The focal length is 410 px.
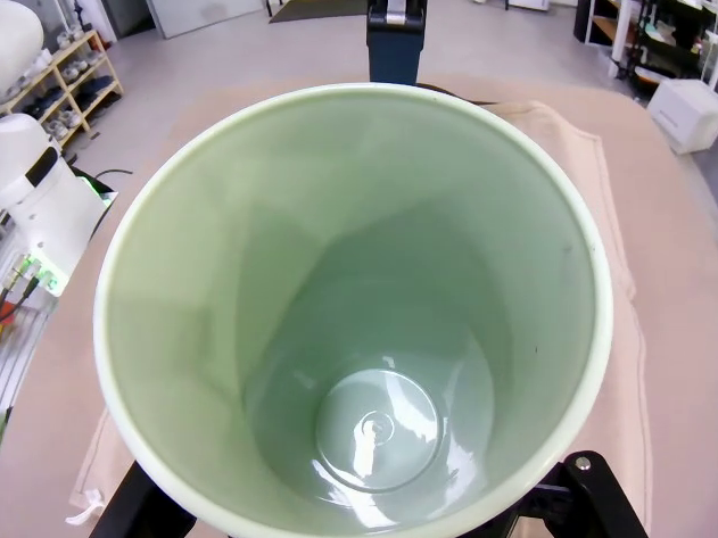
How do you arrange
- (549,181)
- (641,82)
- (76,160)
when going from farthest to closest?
(76,160), (641,82), (549,181)

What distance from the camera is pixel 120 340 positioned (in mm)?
81

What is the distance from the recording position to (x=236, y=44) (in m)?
2.79

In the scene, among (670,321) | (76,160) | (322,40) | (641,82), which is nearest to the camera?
(670,321)

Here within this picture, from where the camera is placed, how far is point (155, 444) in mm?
70

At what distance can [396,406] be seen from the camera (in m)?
0.16

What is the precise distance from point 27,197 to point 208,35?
3.44 m

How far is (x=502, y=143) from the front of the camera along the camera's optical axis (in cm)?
9.6

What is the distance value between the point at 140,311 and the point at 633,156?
1.401 ft

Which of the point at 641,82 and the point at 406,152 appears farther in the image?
the point at 641,82

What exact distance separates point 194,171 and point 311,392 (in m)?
0.10

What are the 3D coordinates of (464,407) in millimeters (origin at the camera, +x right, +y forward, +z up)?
(39, 145, -52)

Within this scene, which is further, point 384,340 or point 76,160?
point 76,160

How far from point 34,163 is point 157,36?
4172mm

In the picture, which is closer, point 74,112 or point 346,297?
point 346,297

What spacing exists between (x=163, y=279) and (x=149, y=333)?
15 millimetres

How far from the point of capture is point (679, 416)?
193mm

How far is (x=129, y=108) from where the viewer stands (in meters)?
2.44

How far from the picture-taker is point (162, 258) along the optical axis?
0.325 feet

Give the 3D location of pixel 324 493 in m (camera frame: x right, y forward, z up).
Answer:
(-0.013, 0.142, -0.086)

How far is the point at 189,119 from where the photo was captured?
0.46 meters

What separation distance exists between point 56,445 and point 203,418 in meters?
0.25

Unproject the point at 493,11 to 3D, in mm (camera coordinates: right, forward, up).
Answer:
(1051, 2714, 2043)
